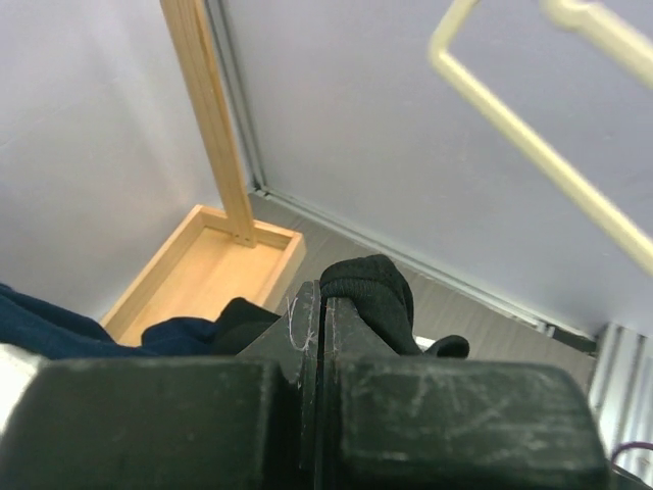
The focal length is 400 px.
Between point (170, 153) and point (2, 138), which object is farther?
point (170, 153)

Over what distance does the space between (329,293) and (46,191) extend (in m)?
0.585

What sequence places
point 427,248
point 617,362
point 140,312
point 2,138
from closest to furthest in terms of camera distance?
1. point 2,138
2. point 617,362
3. point 140,312
4. point 427,248

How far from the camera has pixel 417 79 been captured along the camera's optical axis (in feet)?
1.770

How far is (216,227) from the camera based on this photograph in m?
0.796

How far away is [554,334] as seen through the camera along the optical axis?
643mm

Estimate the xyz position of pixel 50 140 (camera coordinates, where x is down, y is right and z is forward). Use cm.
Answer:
(-14.3, -37.2, 53.2)

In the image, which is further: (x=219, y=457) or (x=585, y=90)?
(x=585, y=90)

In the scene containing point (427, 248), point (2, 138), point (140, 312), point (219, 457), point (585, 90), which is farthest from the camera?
point (427, 248)

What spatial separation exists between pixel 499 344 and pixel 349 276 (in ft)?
1.870

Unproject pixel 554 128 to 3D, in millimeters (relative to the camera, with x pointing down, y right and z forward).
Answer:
(-143, 275, 477)

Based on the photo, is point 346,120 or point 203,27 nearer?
point 203,27

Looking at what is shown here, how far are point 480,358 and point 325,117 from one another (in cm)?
46.5

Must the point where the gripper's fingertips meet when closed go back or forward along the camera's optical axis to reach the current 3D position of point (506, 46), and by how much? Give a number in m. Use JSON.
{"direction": "forward", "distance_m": 0.299}

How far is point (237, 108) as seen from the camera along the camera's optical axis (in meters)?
0.773

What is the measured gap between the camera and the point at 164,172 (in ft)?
2.328

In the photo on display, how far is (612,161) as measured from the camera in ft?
1.522

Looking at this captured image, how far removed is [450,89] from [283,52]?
0.284 m

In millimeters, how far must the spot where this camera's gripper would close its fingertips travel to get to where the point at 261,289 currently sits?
533

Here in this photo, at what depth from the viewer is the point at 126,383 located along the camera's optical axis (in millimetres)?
33

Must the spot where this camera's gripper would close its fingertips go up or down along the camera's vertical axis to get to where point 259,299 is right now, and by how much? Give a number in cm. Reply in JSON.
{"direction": "down", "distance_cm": 6.9}

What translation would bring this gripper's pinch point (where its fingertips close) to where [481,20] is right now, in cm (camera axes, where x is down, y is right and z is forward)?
(-27.1, 17.6, 29.6)

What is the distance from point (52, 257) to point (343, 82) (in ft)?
1.700

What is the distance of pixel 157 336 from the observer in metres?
0.552

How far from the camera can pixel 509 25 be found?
0.433m

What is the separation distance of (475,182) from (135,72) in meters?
0.535

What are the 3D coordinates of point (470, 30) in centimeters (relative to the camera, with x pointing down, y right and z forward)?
(-25.1, 16.7, 45.8)
